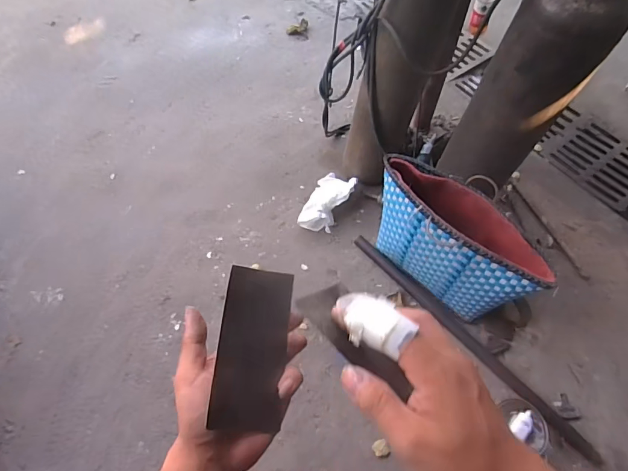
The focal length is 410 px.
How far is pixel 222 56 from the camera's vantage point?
2.287 m

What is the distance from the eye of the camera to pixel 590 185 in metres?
1.850

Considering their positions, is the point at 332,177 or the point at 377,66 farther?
the point at 332,177

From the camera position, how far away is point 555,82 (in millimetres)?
1089

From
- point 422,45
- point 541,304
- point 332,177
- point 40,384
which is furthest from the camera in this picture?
point 332,177

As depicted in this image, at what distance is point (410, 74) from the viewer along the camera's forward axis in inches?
49.56

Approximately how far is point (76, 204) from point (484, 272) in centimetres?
161.3

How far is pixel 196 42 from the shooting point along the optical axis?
234.8 cm

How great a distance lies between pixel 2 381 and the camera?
1.349 metres

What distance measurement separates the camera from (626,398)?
54.07 inches

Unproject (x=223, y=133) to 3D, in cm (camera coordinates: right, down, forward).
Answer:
(-43.7, -49.3, 196.8)

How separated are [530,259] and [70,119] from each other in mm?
2083

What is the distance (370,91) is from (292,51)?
3.577ft

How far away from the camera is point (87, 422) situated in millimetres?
1278

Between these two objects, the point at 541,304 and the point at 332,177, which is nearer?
the point at 541,304

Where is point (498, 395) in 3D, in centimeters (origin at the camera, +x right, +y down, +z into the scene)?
(59.3, 51.6, 131.5)

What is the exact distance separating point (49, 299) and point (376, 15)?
58.37 inches

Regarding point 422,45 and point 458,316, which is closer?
point 422,45

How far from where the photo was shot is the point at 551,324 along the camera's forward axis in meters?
1.463

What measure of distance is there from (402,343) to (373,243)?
1346 mm

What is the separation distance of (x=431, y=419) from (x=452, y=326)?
1273mm

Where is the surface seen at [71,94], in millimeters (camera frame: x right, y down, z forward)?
(-1224, -713, 2060)

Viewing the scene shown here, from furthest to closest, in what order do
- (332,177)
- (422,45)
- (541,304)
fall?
1. (332,177)
2. (541,304)
3. (422,45)
